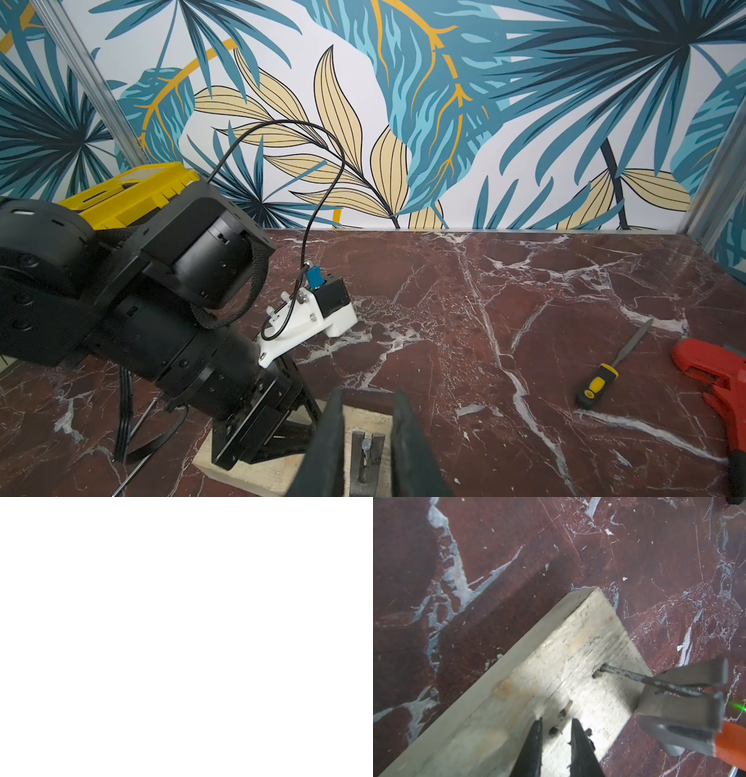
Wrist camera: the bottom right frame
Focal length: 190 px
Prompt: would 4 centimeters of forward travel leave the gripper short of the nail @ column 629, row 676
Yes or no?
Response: no

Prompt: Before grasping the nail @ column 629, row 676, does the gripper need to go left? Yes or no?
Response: no

